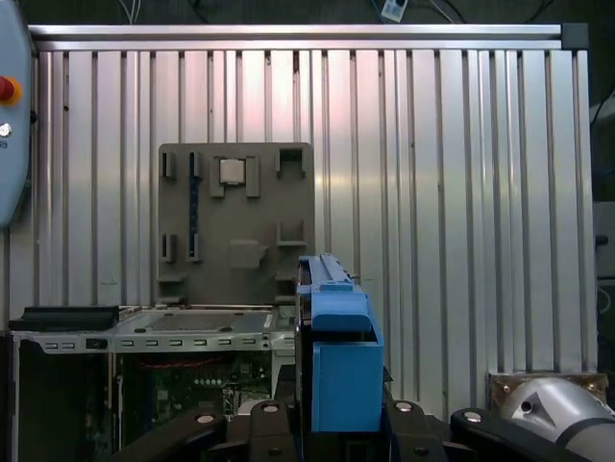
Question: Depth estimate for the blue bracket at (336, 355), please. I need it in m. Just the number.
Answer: 0.108

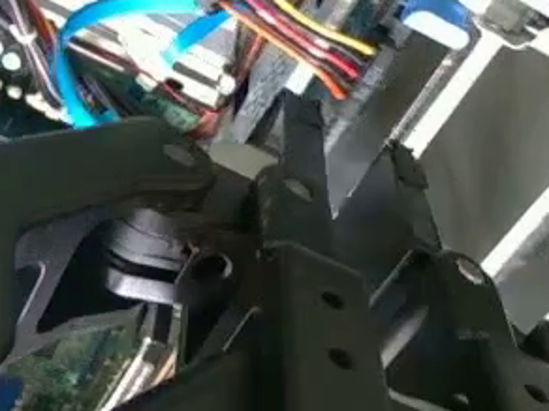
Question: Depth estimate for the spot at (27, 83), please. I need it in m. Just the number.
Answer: 0.349

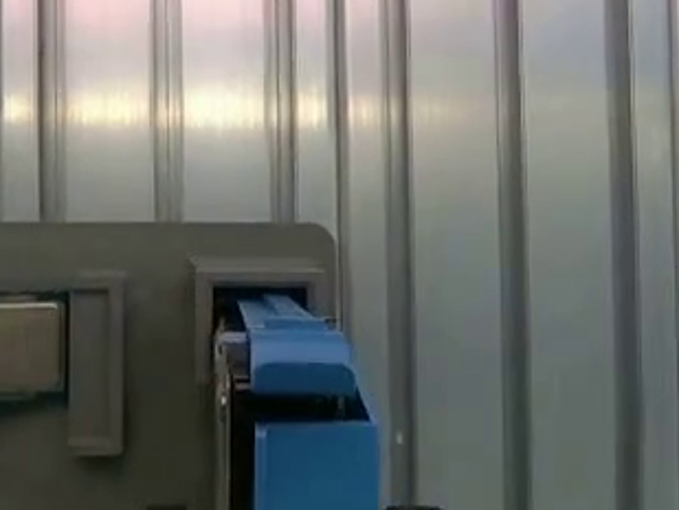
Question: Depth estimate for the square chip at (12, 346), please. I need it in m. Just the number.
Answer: 0.273

